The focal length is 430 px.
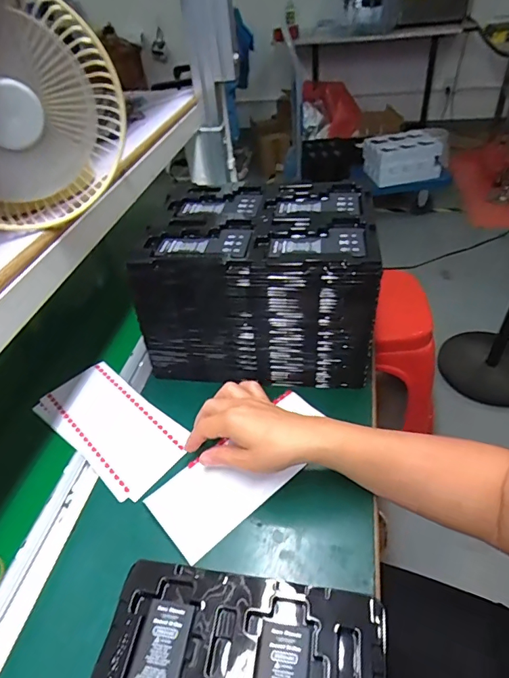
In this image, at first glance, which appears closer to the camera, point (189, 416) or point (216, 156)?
point (189, 416)

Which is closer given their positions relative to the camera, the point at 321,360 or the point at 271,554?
the point at 271,554

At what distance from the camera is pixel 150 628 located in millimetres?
356

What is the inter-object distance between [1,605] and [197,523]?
18.7cm

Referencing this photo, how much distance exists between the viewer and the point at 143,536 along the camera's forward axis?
0.417 m

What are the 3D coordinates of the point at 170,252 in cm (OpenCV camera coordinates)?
(-9.6, -10.0, 49.7)

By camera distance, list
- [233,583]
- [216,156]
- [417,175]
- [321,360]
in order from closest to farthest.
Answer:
[233,583] → [321,360] → [216,156] → [417,175]

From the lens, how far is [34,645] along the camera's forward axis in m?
0.370

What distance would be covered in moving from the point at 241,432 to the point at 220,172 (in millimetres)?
664

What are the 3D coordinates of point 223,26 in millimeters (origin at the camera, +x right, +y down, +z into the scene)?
(-51, -515, 714)

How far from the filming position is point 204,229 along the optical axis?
0.521 metres

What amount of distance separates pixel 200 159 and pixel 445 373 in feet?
3.323

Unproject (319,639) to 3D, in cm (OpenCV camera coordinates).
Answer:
(5.1, 23.7, 34.3)

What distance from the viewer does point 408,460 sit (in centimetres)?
40.4

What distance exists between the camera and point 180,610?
1.199 feet

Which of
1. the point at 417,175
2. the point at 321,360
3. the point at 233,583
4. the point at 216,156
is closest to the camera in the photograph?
the point at 233,583

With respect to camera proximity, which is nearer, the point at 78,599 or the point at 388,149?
the point at 78,599

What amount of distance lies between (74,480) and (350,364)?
344 millimetres

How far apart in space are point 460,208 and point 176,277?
2.288 m

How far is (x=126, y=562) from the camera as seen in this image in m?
0.401

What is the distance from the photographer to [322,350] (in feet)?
1.678

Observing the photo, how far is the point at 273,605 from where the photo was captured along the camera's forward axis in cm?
36.2

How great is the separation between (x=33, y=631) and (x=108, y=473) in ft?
0.487
